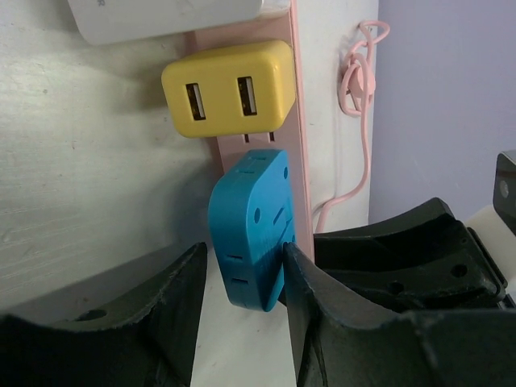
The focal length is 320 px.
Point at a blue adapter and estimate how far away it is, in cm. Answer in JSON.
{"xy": [251, 209], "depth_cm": 11.6}
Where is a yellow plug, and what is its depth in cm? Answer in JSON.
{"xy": [237, 89], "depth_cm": 10.0}
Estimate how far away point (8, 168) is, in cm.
8.6
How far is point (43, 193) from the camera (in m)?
0.09
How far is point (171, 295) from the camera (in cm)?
8.8
